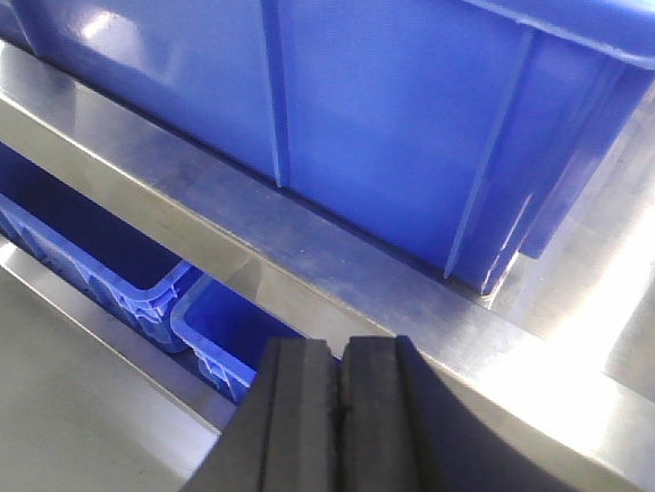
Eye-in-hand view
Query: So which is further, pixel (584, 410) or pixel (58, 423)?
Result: pixel (58, 423)
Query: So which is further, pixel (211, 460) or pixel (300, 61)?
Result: pixel (300, 61)
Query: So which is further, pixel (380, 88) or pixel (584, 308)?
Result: pixel (584, 308)
